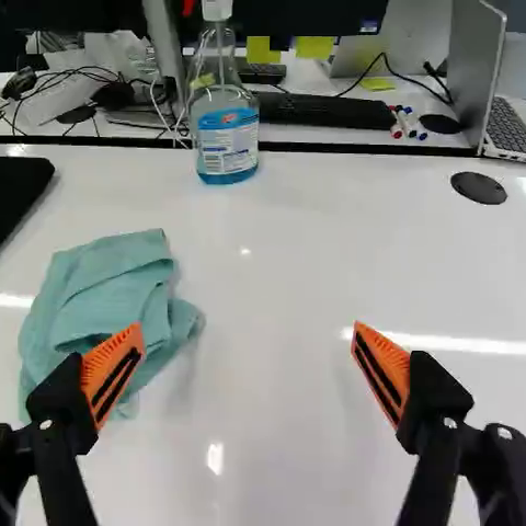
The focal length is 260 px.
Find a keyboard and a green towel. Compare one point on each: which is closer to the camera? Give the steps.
Keyboard: at (509, 132), depth: about 52.6 cm
Green towel: at (104, 285), depth: about 26.1 cm
Compare the depths: 26.1 < 52.6
Closer to the camera: green towel
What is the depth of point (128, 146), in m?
0.543
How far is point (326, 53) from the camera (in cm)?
55.8
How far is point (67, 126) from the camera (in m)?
0.564
